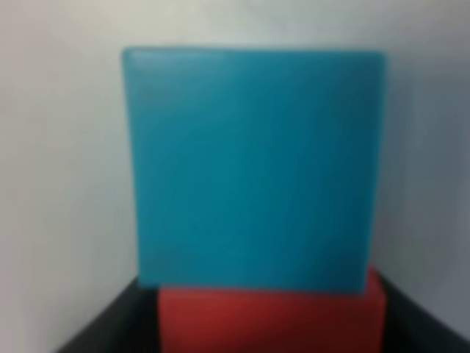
Operator: How far is the cyan cube at pixel (253, 169) from where the picture was taken?
Robot: About 3.3 inches.
Operator: How should I move — left/right, up/down — so the gripper aims at the cyan cube at pixel (253, 169)?
Robot: 0.0 inches right, 1.7 inches up.
Operator: How far away does the red cube at pixel (272, 321) sit from the point where this was shot?
Robot: About 3.7 inches.
Operator: In which direction and by how much should the end effector translate sideways to align with the red cube at pixel (272, 321)?
Robot: 0.2 inches right.
